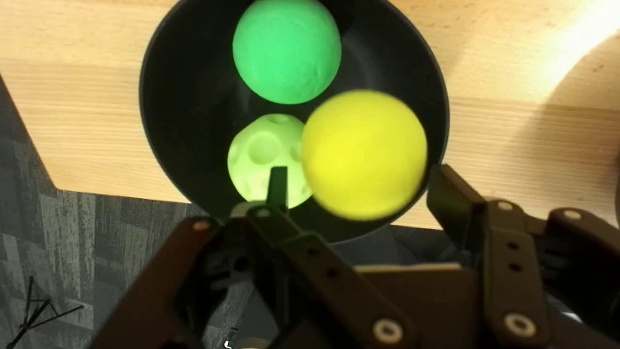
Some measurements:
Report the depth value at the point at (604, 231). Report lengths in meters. 0.103
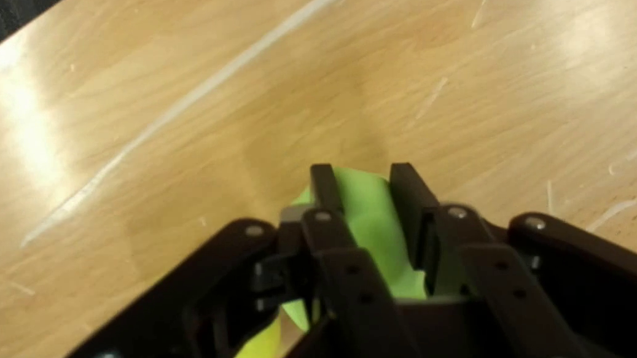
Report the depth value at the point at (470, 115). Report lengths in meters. 0.200
